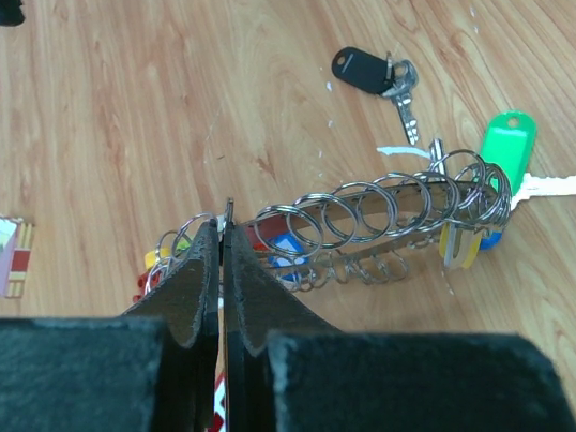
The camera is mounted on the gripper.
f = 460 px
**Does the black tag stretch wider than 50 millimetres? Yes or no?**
no

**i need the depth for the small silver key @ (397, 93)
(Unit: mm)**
roughly 281 millimetres

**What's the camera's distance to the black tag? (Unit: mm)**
roughly 296 millimetres

